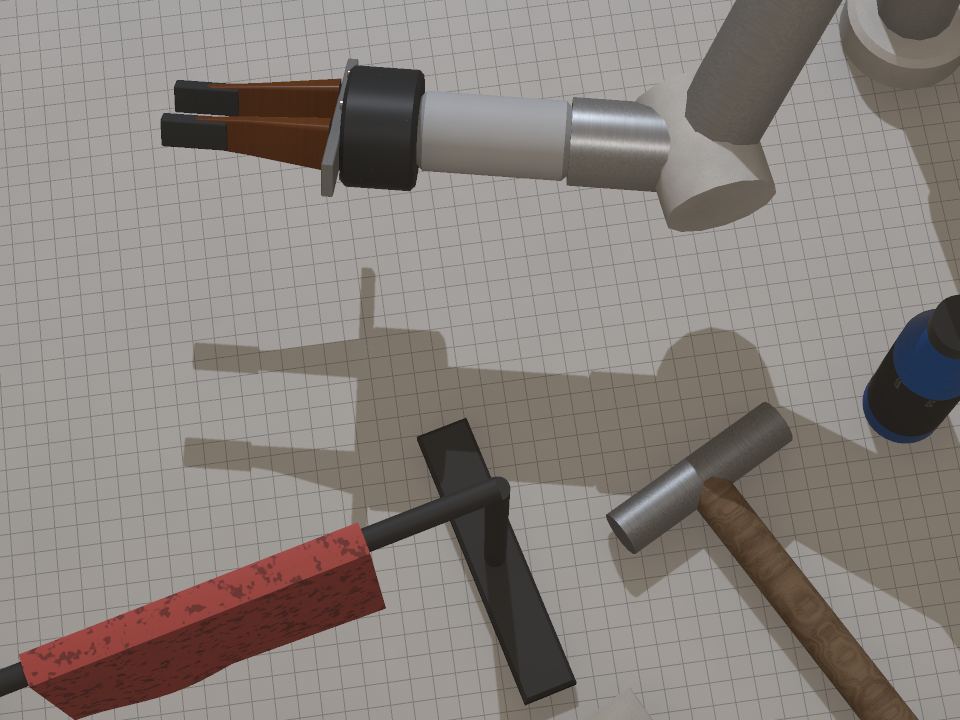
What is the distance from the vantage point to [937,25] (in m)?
1.103

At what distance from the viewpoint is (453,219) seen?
3.673 ft

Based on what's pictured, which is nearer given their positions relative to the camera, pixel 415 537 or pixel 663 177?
pixel 663 177

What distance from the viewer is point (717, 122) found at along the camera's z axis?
0.965 m

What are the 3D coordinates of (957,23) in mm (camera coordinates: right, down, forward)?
(280, -198, 1120)

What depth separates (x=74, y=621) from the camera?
1046mm

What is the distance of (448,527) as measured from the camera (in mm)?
1062

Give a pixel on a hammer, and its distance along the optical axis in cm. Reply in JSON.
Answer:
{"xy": [758, 551], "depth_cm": 103.2}

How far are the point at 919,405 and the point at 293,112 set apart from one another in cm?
36.7

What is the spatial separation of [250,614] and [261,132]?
0.252 meters

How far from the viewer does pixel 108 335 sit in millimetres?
1097

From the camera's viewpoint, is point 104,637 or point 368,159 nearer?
point 104,637

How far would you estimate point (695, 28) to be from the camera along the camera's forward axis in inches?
45.59

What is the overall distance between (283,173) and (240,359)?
0.386 feet

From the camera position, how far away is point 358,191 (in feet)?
3.691

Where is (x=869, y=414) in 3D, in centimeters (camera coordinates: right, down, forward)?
(21.9, 3.1, 107.3)

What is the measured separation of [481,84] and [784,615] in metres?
0.364
